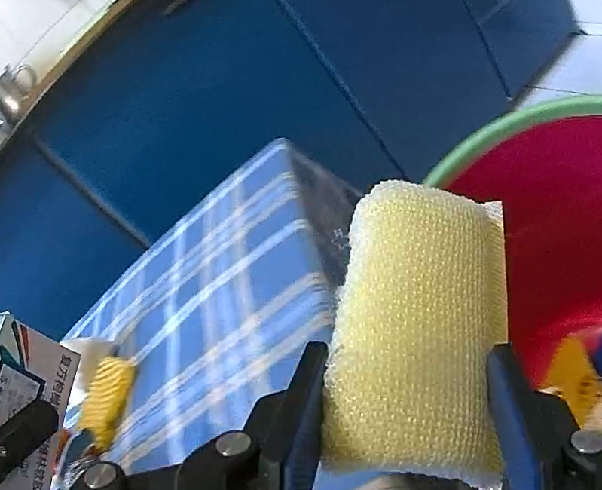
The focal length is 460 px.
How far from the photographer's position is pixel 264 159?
0.489 m

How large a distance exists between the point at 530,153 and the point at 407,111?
0.694 meters

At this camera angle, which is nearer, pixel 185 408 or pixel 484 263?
pixel 484 263

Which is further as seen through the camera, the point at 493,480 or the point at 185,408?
the point at 185,408

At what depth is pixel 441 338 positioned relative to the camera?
111 millimetres

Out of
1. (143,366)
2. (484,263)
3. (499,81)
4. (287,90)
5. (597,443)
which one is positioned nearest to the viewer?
(597,443)

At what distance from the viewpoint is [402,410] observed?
0.102m

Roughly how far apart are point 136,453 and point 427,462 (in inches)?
11.80

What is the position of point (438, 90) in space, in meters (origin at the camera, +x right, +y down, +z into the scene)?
(0.301, -0.351, 0.971)

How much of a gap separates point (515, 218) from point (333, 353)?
0.271m

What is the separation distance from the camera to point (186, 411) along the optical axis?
0.312m

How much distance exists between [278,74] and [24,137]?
18.29 inches

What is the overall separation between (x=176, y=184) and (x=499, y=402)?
0.760m

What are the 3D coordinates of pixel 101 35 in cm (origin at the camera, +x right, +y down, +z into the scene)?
(-34.1, -32.5, 64.5)

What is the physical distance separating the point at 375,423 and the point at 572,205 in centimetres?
29.4

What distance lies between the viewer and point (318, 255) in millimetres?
329

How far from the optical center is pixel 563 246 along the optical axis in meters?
0.341

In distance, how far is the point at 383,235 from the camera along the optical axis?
12.4cm

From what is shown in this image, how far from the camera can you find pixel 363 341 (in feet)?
0.361

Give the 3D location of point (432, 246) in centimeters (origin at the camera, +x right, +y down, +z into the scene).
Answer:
(3.6, 0.1, 12.2)

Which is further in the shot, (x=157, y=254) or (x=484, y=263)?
(x=157, y=254)

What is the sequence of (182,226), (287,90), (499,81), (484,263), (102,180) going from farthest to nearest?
(499,81) → (287,90) → (102,180) → (182,226) → (484,263)

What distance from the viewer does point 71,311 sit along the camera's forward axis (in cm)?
77.0
